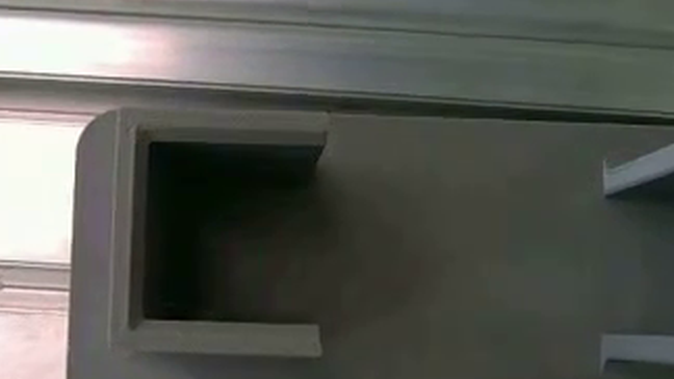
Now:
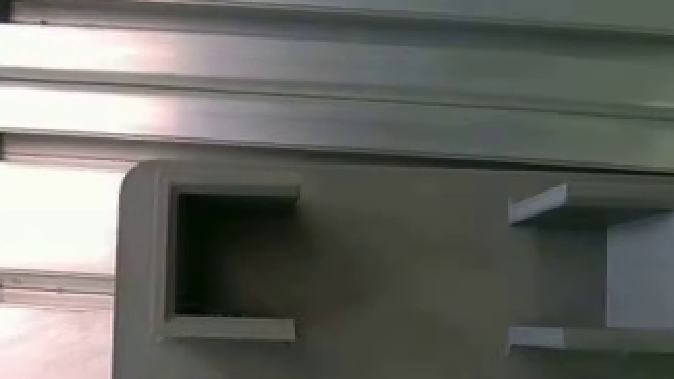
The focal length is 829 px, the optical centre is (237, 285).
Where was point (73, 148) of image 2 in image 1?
[17, 95]
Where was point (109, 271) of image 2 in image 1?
[63, 259]
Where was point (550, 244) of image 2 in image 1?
[657, 224]
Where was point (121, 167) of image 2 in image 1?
[80, 120]
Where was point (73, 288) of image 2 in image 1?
[17, 282]
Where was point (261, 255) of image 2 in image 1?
[267, 236]
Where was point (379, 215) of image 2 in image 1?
[428, 183]
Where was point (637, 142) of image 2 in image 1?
out of view
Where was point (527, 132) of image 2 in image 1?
[623, 74]
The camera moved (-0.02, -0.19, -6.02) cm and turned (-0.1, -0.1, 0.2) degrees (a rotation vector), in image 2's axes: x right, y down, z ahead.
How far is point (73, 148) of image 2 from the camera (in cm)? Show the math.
Same point in image 1: (17, 95)
Lens distortion: small
With the camera's turn undone = (17, 95) rotated by (0.1, 0.1, -0.2) degrees = (18, 94)
Disparity in x = 18 - 73 = -55 px
Pixels from centre = 18 - 237 = -219 px
Depth = (focal length * move right - pixels from centre * move ahead) / disparity = (829 * (-0.02) - (-219) * (-6.02)) / (-55) = (-16.58 - 1318.38) / (-55) = -1334.96 / (-55) = 24.3 cm
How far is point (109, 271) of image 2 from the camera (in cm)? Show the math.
Same point in image 1: (63, 259)
Lens distortion: small
With the camera's turn undone = (63, 259) rotated by (0.1, 0.1, -0.2) degrees = (64, 258)
Disparity in x = 64 - 109 = -45 px
Pixels from centre = 64 - 237 = -173 px
Depth = (focal length * move right - pixels from centre * move ahead) / disparity = (829 * (-0.02) - (-173) * (-6.02)) / (-45) = (-16.58 - 1041.46) / (-45) = -1058.04 / (-45) = 23.5 cm
